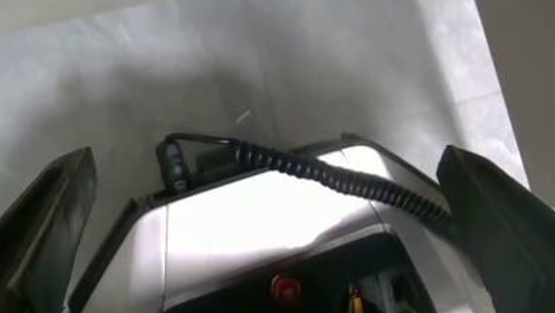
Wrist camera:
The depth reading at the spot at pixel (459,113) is 749 mm.
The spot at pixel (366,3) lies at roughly 652 mm from the camera.
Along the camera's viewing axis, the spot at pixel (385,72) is 686 mm out.
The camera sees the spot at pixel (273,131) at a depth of 652 mm.
